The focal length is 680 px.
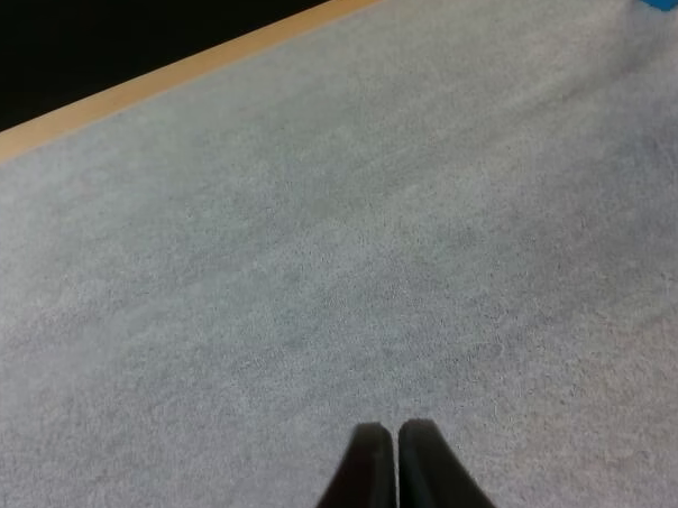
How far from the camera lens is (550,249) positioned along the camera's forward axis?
1.717 feet

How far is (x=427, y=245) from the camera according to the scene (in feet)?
1.778

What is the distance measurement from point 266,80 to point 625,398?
1.456ft

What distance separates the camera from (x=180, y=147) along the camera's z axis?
0.647 metres

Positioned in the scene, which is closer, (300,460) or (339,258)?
(300,460)

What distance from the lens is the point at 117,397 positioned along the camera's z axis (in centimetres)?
50.2

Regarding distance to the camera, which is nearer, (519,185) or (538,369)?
(538,369)

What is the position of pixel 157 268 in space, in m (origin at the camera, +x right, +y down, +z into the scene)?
(-0.148, 0.012, 0.566)

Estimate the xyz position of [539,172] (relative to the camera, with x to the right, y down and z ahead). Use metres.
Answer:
(0.167, -0.068, 0.569)

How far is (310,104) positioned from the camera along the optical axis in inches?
25.82

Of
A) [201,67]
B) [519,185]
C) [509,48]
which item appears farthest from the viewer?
[201,67]

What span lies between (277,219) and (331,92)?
6.17 inches

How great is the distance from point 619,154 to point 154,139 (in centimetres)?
41.8

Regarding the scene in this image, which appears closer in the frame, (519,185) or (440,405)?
(440,405)

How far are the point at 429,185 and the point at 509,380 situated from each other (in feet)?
0.614

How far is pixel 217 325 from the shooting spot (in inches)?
20.71

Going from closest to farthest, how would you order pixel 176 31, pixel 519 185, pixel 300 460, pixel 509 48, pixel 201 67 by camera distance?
pixel 300 460, pixel 519 185, pixel 509 48, pixel 201 67, pixel 176 31

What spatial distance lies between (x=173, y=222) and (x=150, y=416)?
0.580ft

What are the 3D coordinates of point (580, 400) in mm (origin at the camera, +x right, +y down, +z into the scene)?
(161, 98, 451)

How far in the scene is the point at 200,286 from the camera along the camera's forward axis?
1.805 feet

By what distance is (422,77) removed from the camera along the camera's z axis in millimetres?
656

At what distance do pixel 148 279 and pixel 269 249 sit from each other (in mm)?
101

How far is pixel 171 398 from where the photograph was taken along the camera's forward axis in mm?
495
